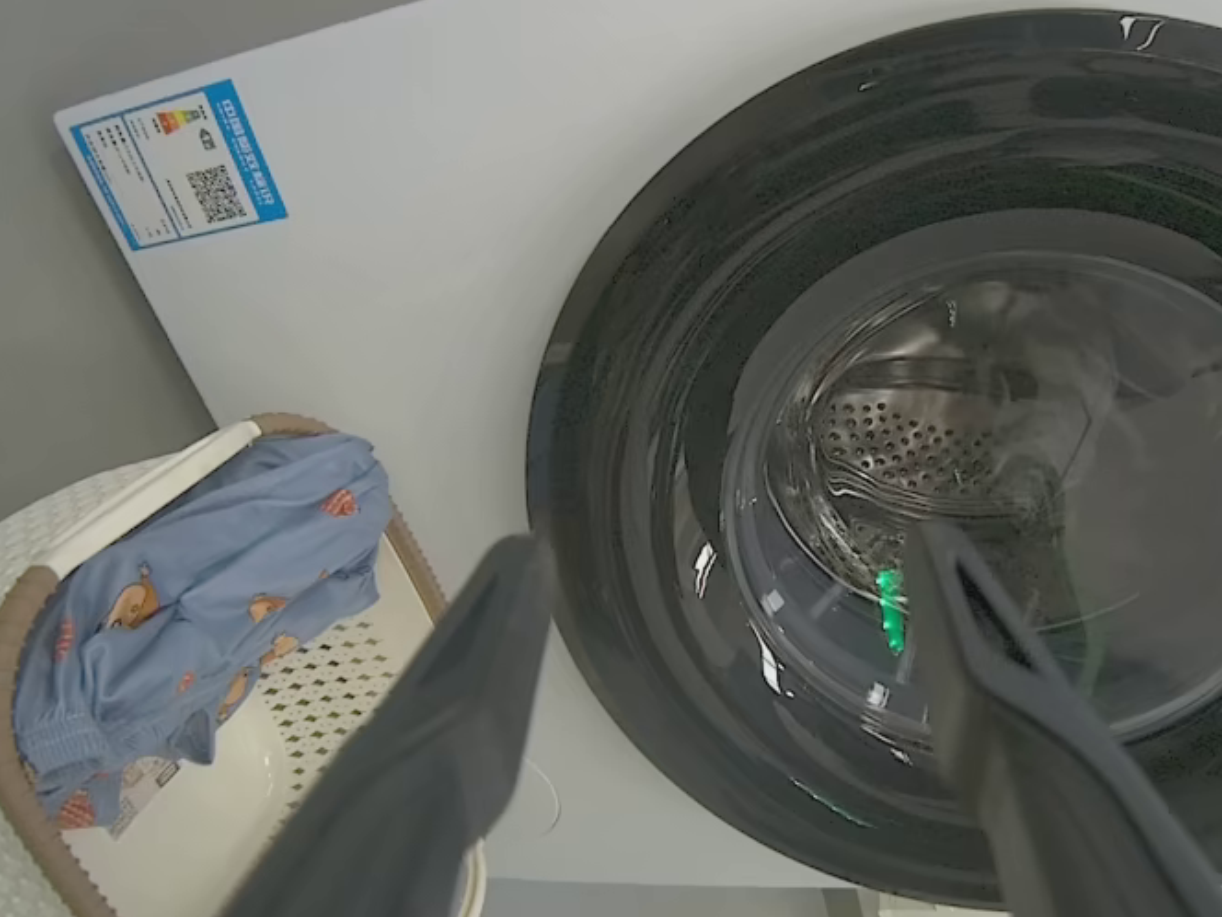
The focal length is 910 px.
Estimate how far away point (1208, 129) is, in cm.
33.7
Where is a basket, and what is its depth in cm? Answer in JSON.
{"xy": [89, 906], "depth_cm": 29.9}
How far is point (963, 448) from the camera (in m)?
0.493
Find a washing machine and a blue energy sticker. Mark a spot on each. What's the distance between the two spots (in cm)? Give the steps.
Washing machine: at (1186, 192), depth ≈ 36.1 cm
Blue energy sticker: at (172, 155), depth ≈ 43.4 cm
Gap in the image plane ≈ 45.3 cm
Depth gap = 43.4 - 36.1 = 7.3 cm
Total distance = √(gap in the image plane² + depth gap²) = √(45.3² + 7.3²) = 45.9 cm
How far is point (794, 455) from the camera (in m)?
0.501
